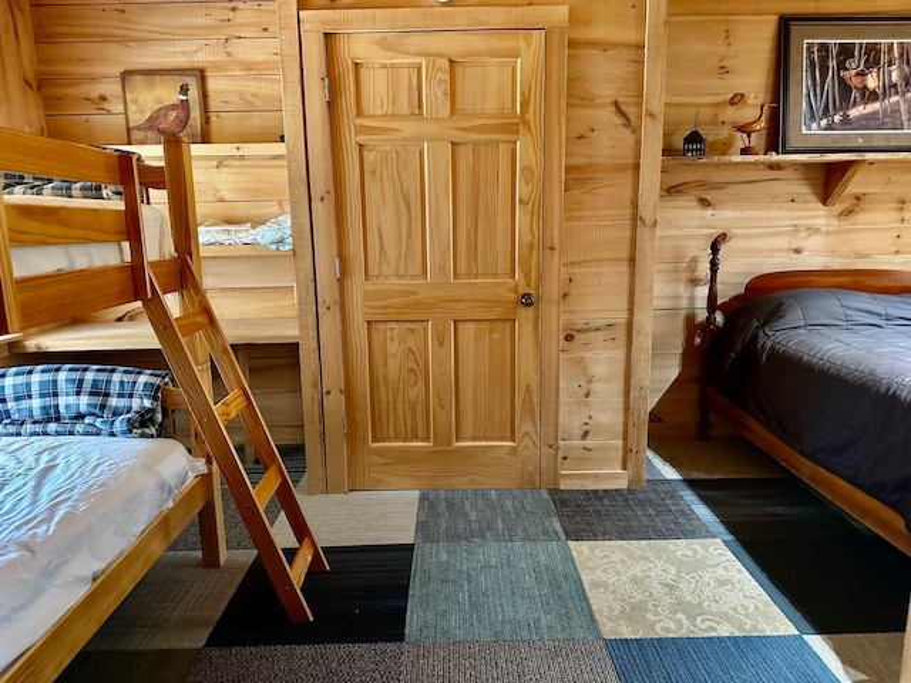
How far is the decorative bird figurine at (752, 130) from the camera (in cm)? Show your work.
Edges: (763, 103), (743, 155)
Actual span ≈ 27.8 cm
Span in the image = sqrt((763 - 743)^2 + (155 - 103)^2) = 56 px
Focal length ≈ 620 px
Depth = focal length * actual span / span in the image = 620 * 27.8 / 56 = 307.8 cm
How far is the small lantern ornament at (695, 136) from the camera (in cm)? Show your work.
Edges: (695, 114), (695, 158)
Actual span ≈ 21.5 cm
Span in the image = 158 - 114 = 44 px
Depth = focal length * actual span / span in the image = 620 * 21.5 / 44 = 303.0 cm
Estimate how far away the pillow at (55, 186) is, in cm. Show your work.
Edges: (2, 183), (122, 190)
Actual span ≈ 32.9 cm
Span in the image = sqrt((122 - 2)^2 + (190 - 183)^2) = 120 px
Depth = focal length * actual span / span in the image = 620 * 32.9 / 120 = 170.0 cm
